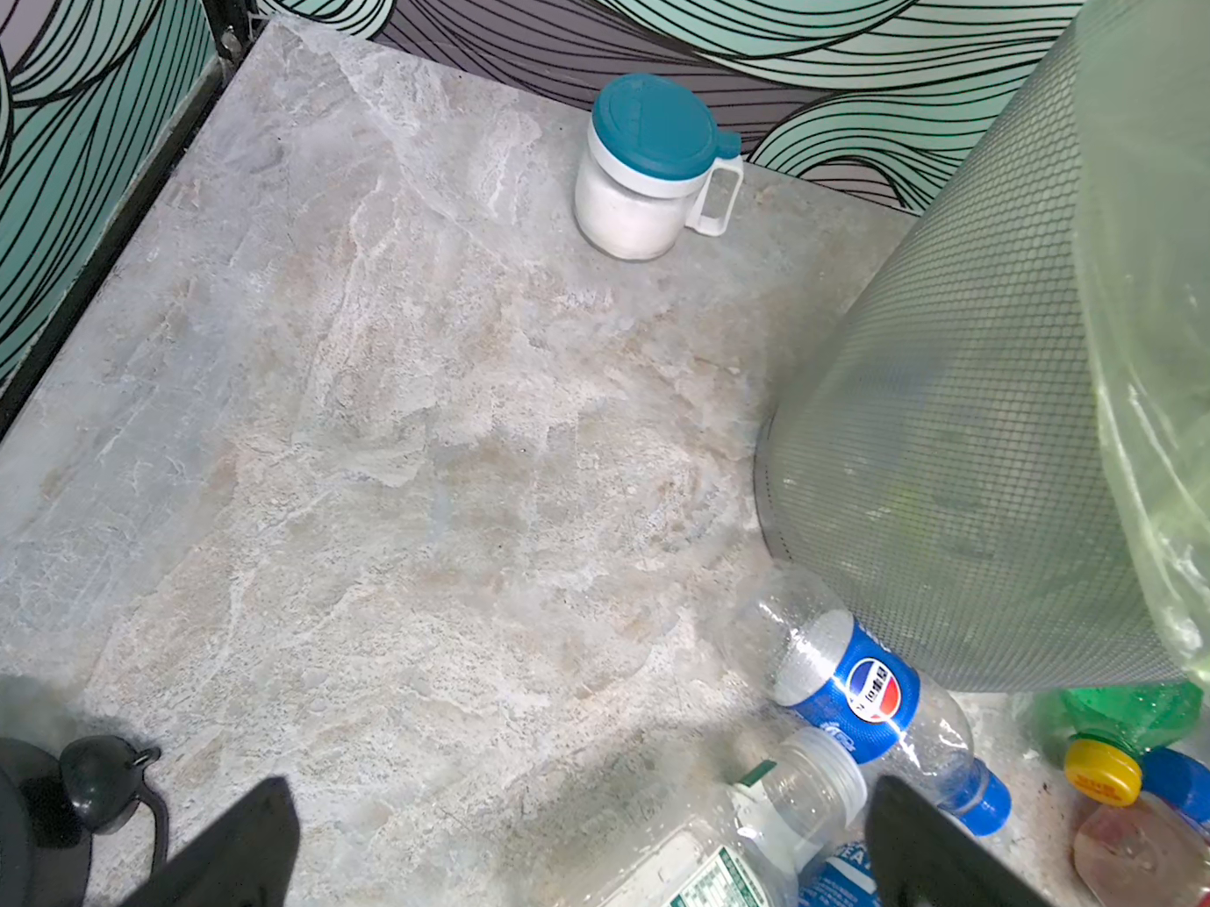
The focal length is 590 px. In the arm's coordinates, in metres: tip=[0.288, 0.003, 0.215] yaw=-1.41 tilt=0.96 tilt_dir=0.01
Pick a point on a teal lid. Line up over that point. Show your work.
Teal lid: at (649, 167)
Where the gripper would land: (485, 795)
Offset right in the image ≈ 0.076 m
Offset up in the image ≈ 0.322 m
Image right, in the arm's axes = (cos(yaw), sin(yaw)) = (cos(-1.41), sin(-1.41)) = (0.160, -0.987)
Image up, in the arm's axes = (-sin(yaw), cos(yaw)) = (0.987, 0.160)
Move = offset right × image right + offset up × image up = 0.076 × (0.160, -0.987) + 0.322 × (0.987, 0.160) = (0.330, -0.023) m
Goal = tip + move = (0.288, 0.003) + (0.330, -0.023) = (0.618, -0.020) m
Distance to move = √(0.330² + (-0.023)²) = 0.331 m
Already lined up (within 0.02 m)? 0.331 ≥ 0.02, so no
